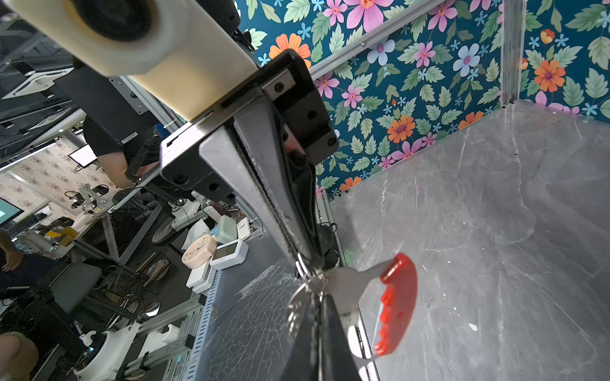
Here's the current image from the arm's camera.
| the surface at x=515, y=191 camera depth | 509 millimetres |
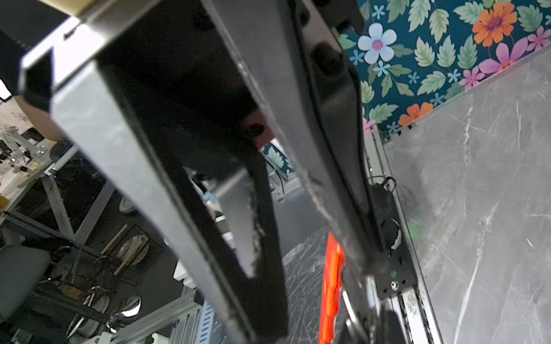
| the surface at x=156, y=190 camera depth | 91 millimetres |
